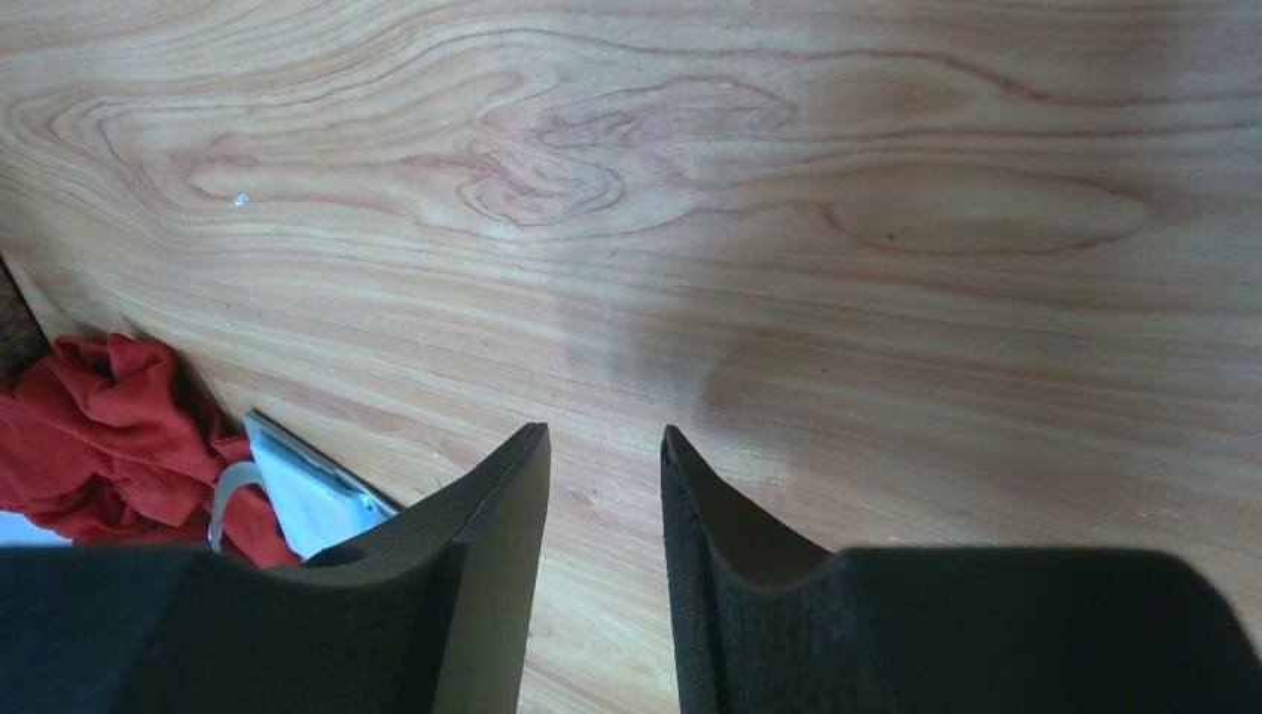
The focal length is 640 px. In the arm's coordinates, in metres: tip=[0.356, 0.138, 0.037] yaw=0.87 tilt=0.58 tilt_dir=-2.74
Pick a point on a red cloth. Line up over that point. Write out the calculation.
Red cloth: at (119, 449)
Spot straight below the gripper: (635, 398)
Error right in the image ≈ -0.280 m
Error up in the image ≈ -0.124 m
Image right, in the arm's axes = (cos(yaw), sin(yaw)) = (cos(0.87), sin(0.87)) = (0.645, 0.764)
Image up, in the arm's axes = (-sin(yaw), cos(yaw)) = (-0.764, 0.645)
Move = error right × image right + error up × image up = -0.280 × (0.645, 0.764) + (-0.124) × (-0.764, 0.645) = (-0.086, -0.294) m
New position = tip + move = (0.356, 0.138) + (-0.086, -0.294) = (0.270, -0.156) m
Distance to move = √((-0.086)² + (-0.294)²) = 0.306 m
Lined up before the move (within 0.02 m)? 0.306 ≥ 0.02, so no
